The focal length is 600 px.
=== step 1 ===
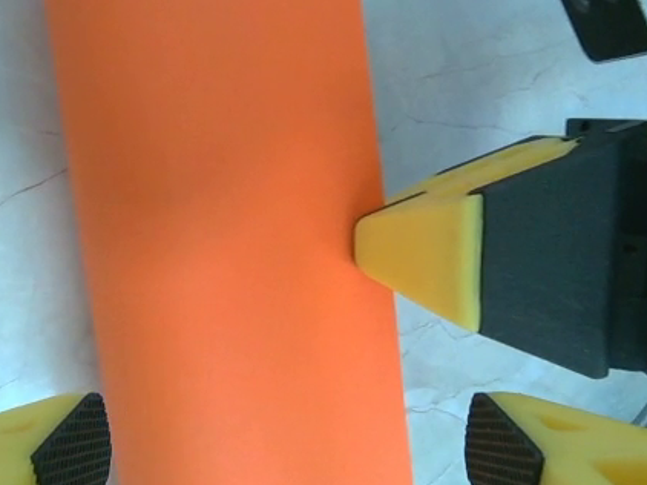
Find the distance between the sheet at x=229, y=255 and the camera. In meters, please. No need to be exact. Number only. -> 0.15
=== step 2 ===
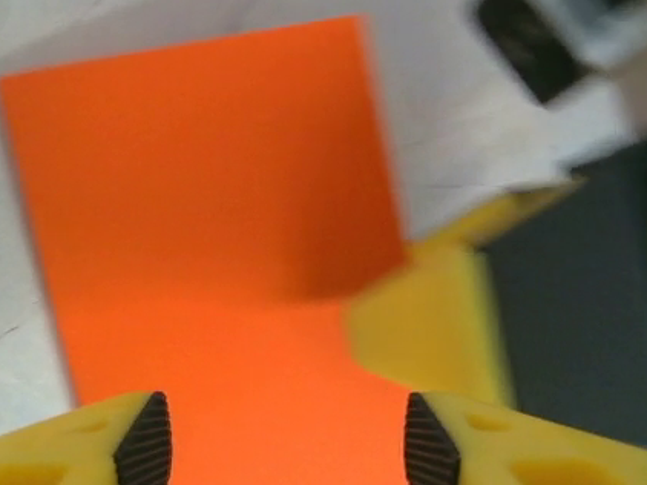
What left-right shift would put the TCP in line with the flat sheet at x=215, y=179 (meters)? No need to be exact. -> left: 0.02
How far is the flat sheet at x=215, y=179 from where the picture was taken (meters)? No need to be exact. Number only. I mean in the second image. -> 0.16
